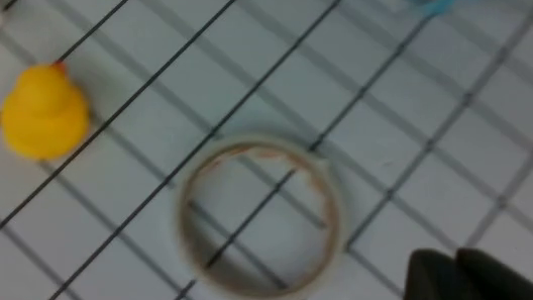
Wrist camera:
Planning a pinch grasp: is the tape roll at (262,145) narrower than the 2 inches finger gap? Return a boolean.
False
Is the breadth of the yellow duck smaller than 0.87 inches? Return a boolean.
False
From the camera, how far is the yellow duck?
The yellow duck appears at a camera distance of 13.2 inches.
How distant is the tape roll at (262,145) from the yellow duck at (44,112)?
The segment joining the yellow duck at (44,112) and the tape roll at (262,145) has a length of 5.0 inches.
